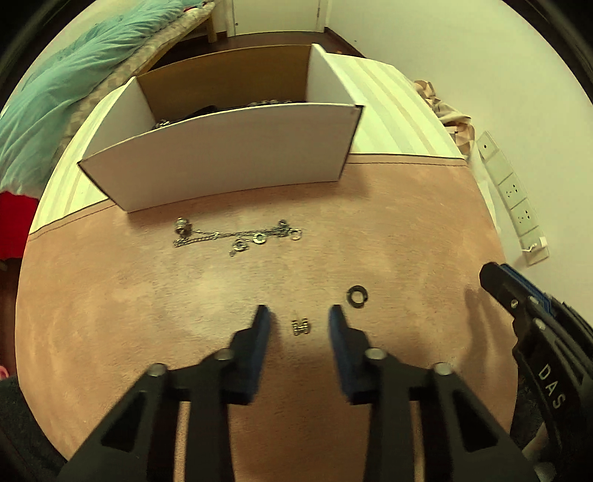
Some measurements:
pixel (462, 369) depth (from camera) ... 12.0 cm.
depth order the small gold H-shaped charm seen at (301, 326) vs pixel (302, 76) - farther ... Pixel (302, 76).
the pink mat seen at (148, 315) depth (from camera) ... 12.4 cm.
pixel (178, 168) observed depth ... 12.3 cm.
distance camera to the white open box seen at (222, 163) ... 13.0 cm.
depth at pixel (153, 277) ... 13.4 cm.
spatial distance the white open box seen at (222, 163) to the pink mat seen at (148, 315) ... 11.1 cm.
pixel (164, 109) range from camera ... 17.3 cm.
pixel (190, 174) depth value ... 13.1 cm.
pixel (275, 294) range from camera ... 13.6 cm.
